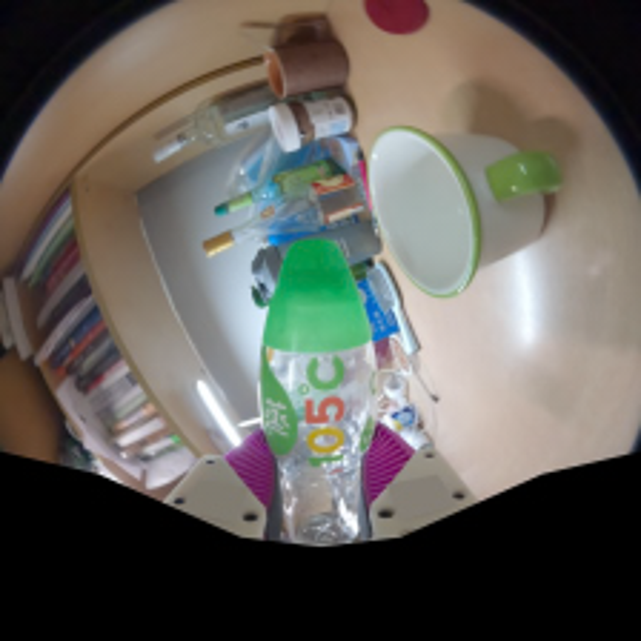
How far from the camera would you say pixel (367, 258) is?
Roughly 18.4 in.
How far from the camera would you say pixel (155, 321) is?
Roughly 16.7 in.
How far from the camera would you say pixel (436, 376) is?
Roughly 15.2 in.
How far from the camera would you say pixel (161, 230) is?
Roughly 22.9 in.
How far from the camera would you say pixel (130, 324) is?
Roughly 12.9 in.
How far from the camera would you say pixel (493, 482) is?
Roughly 9.8 in.
